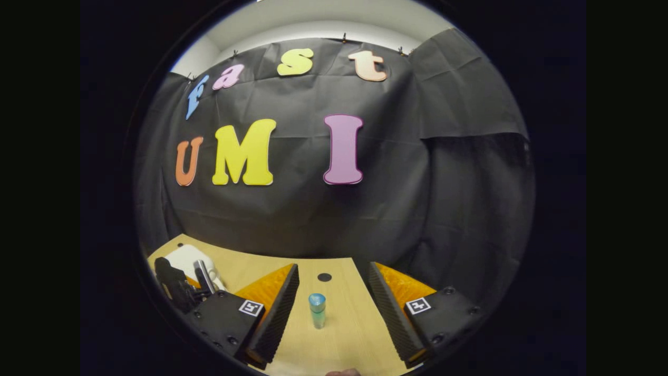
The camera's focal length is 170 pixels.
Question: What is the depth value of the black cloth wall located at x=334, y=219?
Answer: 69.3 cm

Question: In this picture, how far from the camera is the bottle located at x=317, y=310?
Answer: 26.3 cm

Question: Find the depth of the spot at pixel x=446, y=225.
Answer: 66.5 cm

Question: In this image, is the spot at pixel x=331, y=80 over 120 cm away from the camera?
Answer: no

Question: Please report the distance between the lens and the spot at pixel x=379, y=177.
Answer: 71.6 cm

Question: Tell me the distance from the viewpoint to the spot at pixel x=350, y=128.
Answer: 64.3 cm

